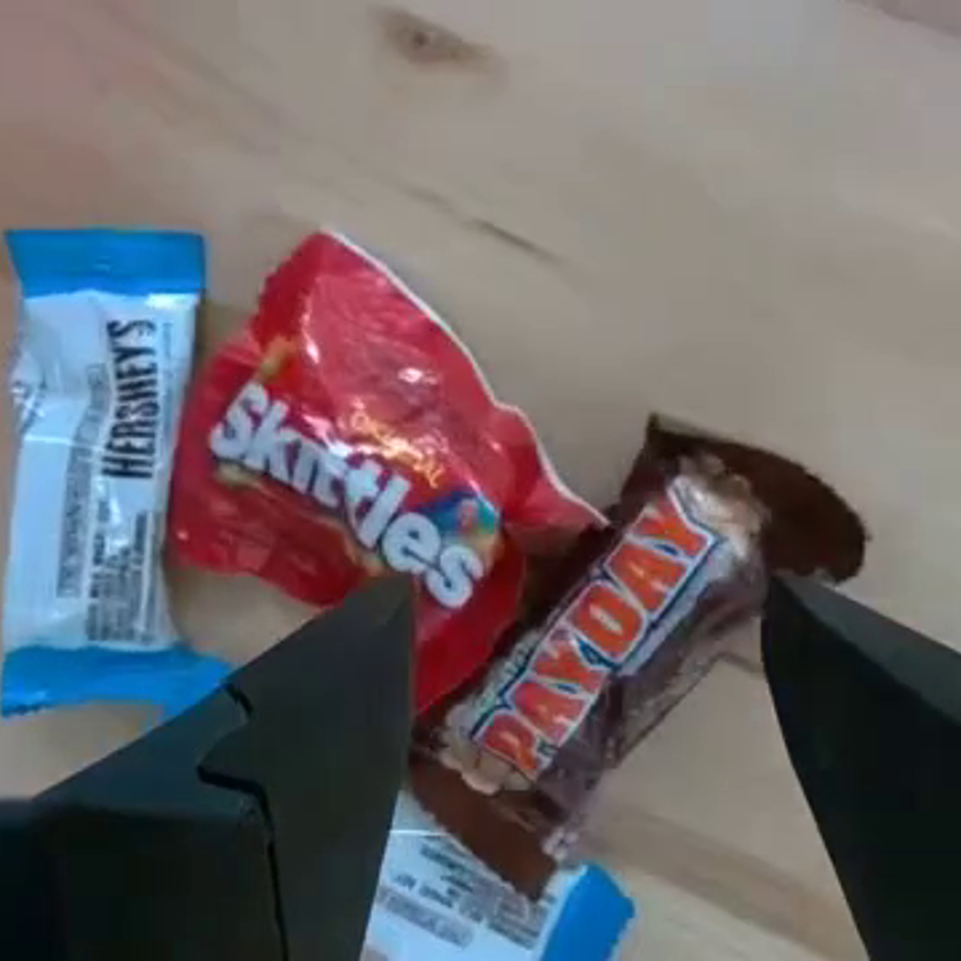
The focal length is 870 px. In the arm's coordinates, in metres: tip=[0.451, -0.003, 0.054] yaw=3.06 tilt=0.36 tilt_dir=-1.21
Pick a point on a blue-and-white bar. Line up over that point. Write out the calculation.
Blue-and-white bar: pixel (97, 468)
Where the gripper would land: (630, 577)
Error right in the picture ≈ -0.096 m
Error up in the picture ≈ 0.017 m
Picture right, in the arm's axes = (cos(yaw), sin(yaw)) = (cos(3.06), sin(3.06)) = (-0.997, 0.082)
Picture up, in the arm's axes = (-sin(yaw), cos(yaw)) = (-0.082, -0.997)
Move = error right × picture right + error up × picture up = -0.096 × (-0.997, 0.082) + 0.017 × (-0.082, -0.997) = (0.094, -0.025) m
New position = tip + move = (0.451, -0.003) + (0.094, -0.025) = (0.545, -0.028) m
Length of the move = √(0.094² + (-0.025)²) = 0.097 m
Already lined up (within 0.02 m)? 0.097 ≥ 0.02, so no
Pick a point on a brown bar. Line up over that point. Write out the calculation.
Brown bar: pixel (601, 642)
Where the gripper would land: (630, 577)
Error right in the picture ≈ -0.005 m
Error up in the picture ≈ -0.011 m
Picture right, in the arm's axes = (cos(yaw), sin(yaw)) = (cos(3.06), sin(3.06)) = (-0.997, 0.082)
Picture up, in the arm's axes = (-sin(yaw), cos(yaw)) = (-0.082, -0.997)
Move = error right × picture right + error up × picture up = -0.005 × (-0.997, 0.082) + (-0.011) × (-0.082, -0.997) = (0.006, 0.011) m
New position = tip + move = (0.451, -0.003) + (0.006, 0.011) = (0.457, 0.008) m
Length of the move = √(0.006² + 0.011²) = 0.013 m
Already lined up (within 0.02 m)? 0.013 < 0.02, so yes
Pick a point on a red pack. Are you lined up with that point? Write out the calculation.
Red pack: pixel (361, 508)
Where the gripper would land: (630, 577)
Error right in the picture ≈ -0.046 m
Error up in the picture ≈ 0.011 m
Picture right, in the arm's axes = (cos(yaw), sin(yaw)) = (cos(3.06), sin(3.06)) = (-0.997, 0.082)
Picture up, in the arm's axes = (-sin(yaw), cos(yaw)) = (-0.082, -0.997)
Move = error right × picture right + error up × picture up = -0.046 × (-0.997, 0.082) + 0.011 × (-0.082, -0.997) = (0.045, -0.015) m
New position = tip + move = (0.451, -0.003) + (0.045, -0.015) = (0.496, -0.018) m
Length of the move = √(0.045² + (-0.015)²) = 0.047 m
Lined up (within 0.02 m)? 0.047 ≥ 0.02, so no
